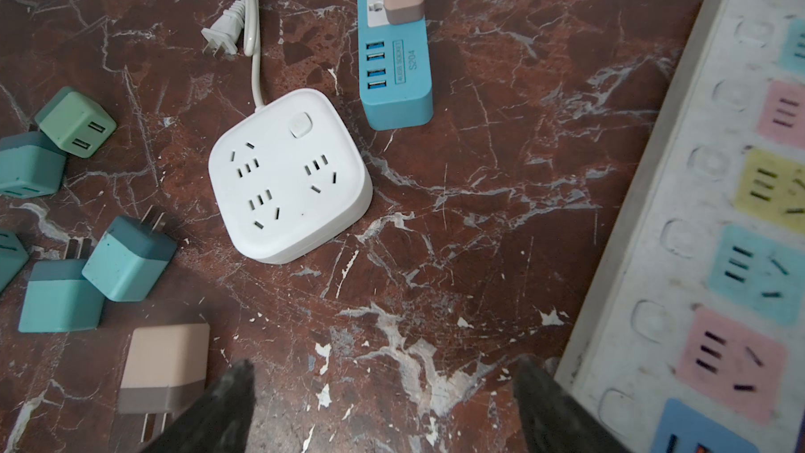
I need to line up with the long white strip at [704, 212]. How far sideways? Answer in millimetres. right: 165 mm
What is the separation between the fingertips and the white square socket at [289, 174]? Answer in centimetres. roughly 13.8 cm
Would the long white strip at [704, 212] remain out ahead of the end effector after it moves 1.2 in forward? yes
